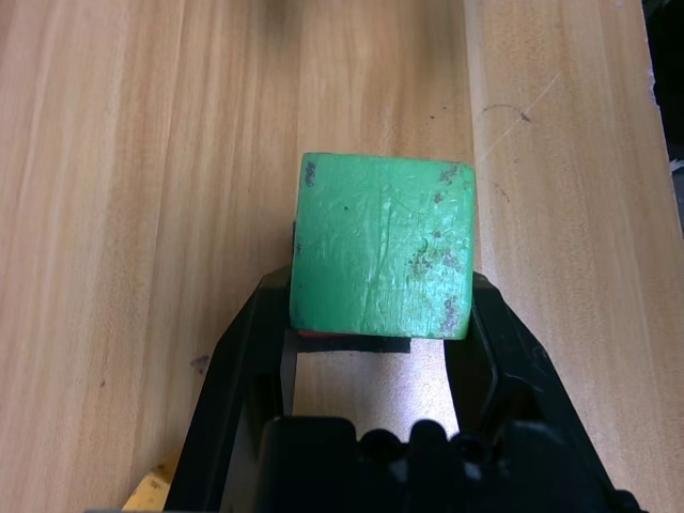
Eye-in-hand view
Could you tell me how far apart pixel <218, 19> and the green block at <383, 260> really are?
About 0.176m.

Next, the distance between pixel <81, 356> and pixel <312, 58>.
About 0.164m.

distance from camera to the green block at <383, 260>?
About 0.090m.

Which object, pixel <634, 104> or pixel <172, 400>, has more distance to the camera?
Pixel <634, 104>.

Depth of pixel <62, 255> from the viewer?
About 0.174m.

